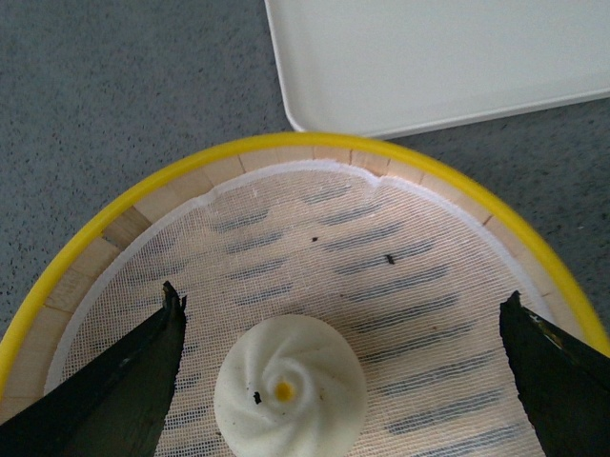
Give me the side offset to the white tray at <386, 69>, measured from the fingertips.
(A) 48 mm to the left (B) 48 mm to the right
(B)
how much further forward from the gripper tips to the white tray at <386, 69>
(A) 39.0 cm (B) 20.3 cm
(B)
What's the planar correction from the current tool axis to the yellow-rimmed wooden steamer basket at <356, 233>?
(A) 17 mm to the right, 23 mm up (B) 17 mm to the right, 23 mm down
(B)
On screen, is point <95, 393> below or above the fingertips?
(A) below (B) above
(A)
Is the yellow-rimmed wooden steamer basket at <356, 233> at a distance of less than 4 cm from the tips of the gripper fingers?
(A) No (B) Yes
(A)
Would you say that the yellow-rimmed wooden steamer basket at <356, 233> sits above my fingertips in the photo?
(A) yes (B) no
(A)
